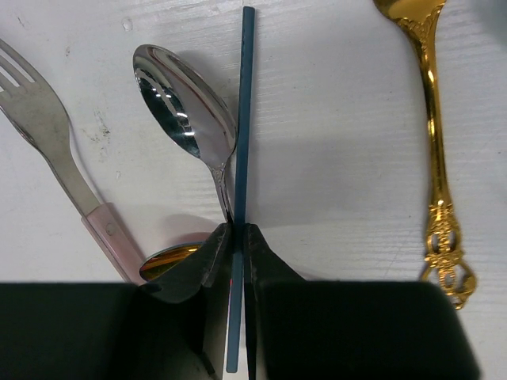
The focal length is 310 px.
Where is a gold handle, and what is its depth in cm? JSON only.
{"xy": [434, 142], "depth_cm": 12.0}
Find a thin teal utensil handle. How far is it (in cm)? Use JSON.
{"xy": [242, 119], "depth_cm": 12.5}
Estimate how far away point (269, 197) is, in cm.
14.4
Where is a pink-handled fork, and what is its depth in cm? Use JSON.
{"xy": [47, 134], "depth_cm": 13.2}
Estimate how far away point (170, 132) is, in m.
0.117
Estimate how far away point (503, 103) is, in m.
0.112
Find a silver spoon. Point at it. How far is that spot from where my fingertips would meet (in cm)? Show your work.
Where the fingertips would meet: at (238, 230), depth ≈ 14.9 cm
Silver spoon: at (186, 111), depth ≈ 11.2 cm
Ahead = object depth − fingertip depth = 11.2 − 14.9 = -3.7 cm
Right of the fingertips ≈ -1.8 cm
Down from the fingertips ≈ -4.7 cm
Total distance = √(ahead² + right² + down²) = √((-3.7)² + (-1.8)² + (-4.7)²) = 6.2 cm
